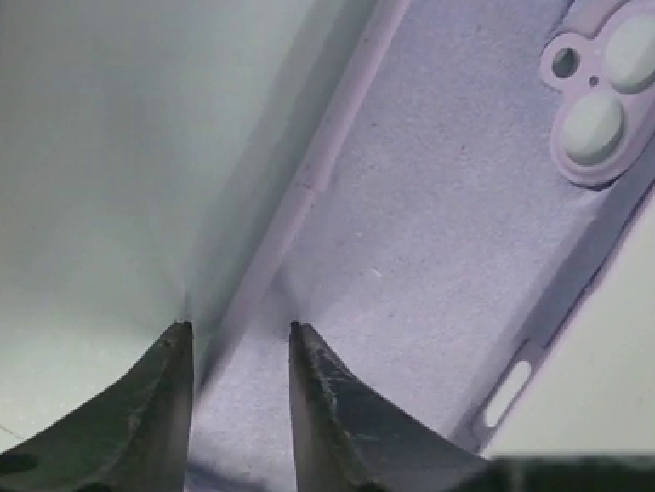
**Compute the depth of the point at (642, 16) in camera coordinates. (Unit: inches)**
5.9 inches

**Which one is deeper in the image, the point at (46, 104) or the point at (555, 271)?**
the point at (555, 271)

**What's the camera depth reading for the point at (555, 237), in inches?**
6.5 inches

